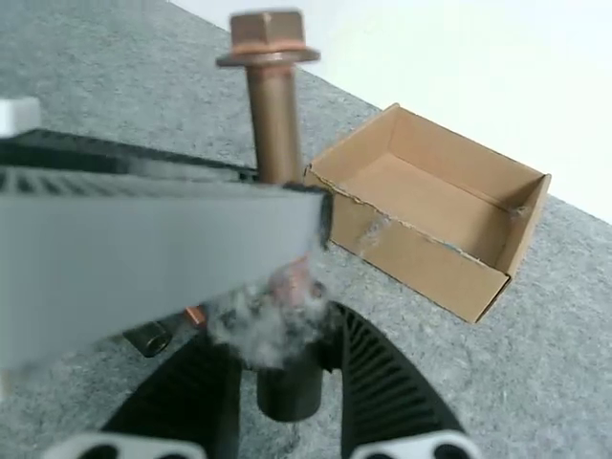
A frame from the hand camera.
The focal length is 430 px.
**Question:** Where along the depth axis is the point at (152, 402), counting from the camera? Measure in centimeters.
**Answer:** 8.2

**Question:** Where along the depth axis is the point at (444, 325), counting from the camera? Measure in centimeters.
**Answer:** 28.3

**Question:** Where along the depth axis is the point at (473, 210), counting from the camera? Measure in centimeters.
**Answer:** 38.0

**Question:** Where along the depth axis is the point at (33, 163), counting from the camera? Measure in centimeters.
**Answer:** 9.0

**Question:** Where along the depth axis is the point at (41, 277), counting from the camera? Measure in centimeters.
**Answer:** 4.5

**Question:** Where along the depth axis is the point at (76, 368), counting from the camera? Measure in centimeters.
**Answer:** 21.6

